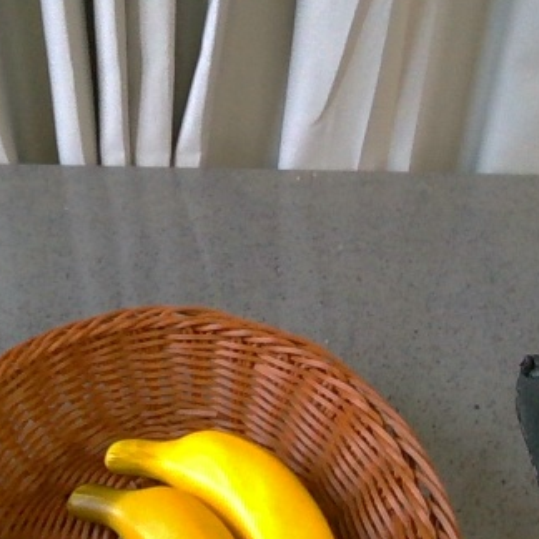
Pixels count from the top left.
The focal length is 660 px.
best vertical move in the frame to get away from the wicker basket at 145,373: up
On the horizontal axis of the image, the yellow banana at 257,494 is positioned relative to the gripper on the right.
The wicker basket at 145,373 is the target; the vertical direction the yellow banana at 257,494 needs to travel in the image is up.
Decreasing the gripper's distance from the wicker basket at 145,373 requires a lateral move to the left.
